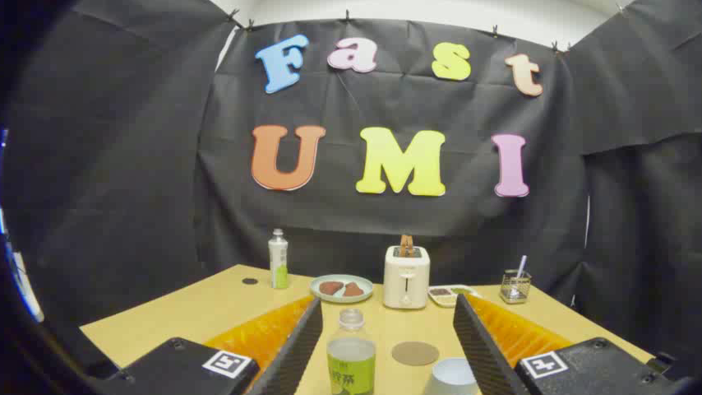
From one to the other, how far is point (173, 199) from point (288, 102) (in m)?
0.668

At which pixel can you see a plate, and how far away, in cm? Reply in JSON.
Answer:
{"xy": [341, 289], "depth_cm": 76.6}

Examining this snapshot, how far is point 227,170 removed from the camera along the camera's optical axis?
1008 mm

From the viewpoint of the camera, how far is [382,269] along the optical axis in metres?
0.946

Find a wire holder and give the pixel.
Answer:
[514, 285]

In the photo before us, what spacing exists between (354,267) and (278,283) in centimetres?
31.2

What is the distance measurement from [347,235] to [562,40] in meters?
1.750

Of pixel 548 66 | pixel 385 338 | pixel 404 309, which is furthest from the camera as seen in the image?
pixel 548 66

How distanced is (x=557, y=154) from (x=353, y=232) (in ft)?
3.193

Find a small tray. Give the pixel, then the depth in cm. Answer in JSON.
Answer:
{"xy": [450, 295], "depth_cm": 71.3}

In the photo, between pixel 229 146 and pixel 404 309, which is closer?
pixel 404 309

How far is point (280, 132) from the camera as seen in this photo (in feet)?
3.414

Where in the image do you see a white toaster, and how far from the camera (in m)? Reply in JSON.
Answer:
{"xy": [406, 277], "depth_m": 0.657}

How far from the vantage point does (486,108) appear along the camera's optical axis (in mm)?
961

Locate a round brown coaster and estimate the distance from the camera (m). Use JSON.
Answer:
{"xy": [415, 353], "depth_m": 0.410}

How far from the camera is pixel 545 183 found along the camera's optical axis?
90.5cm

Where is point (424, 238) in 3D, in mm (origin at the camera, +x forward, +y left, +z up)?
(945, -269, -174)

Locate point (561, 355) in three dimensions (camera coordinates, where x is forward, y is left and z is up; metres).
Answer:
(0.050, -0.066, -0.062)

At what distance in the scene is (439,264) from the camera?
931 millimetres

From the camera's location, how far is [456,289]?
75.7 cm

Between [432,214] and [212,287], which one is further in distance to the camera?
[432,214]

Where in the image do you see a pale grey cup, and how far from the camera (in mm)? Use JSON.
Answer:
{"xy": [452, 387], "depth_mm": 225}

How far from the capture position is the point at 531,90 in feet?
3.055
